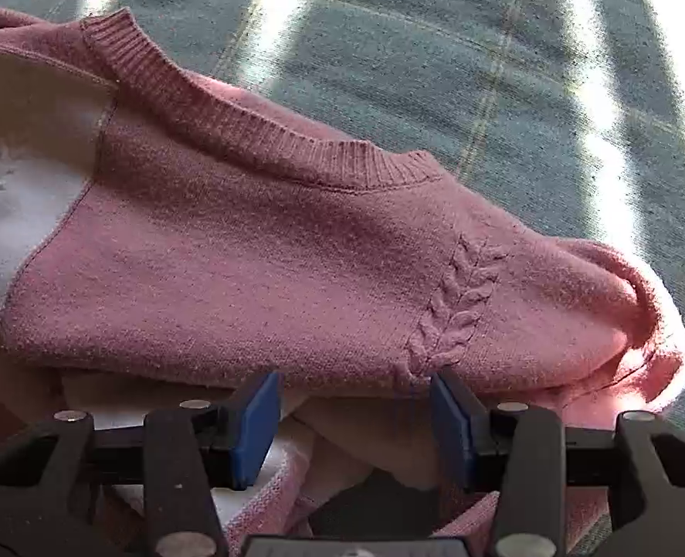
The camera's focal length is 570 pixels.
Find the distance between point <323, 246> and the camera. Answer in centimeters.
20
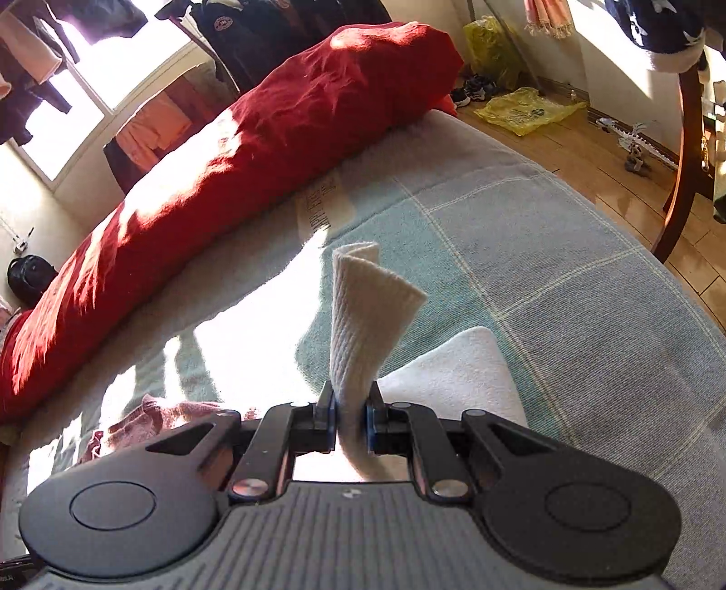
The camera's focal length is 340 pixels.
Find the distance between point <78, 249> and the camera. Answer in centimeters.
78
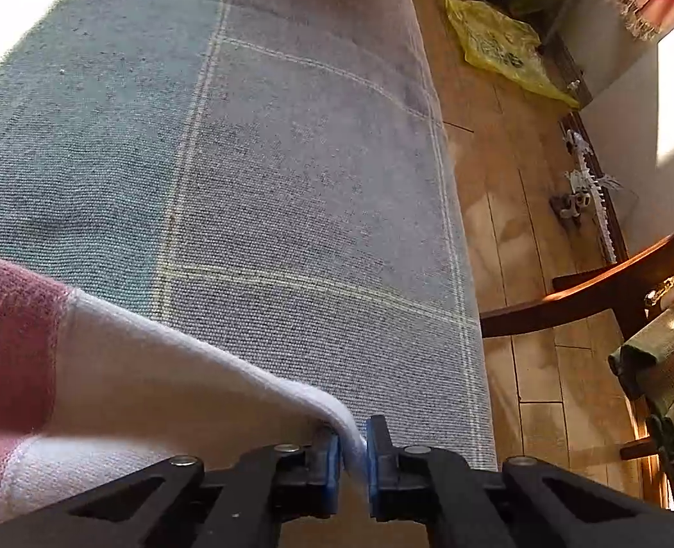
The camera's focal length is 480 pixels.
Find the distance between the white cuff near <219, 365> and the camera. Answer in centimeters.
12
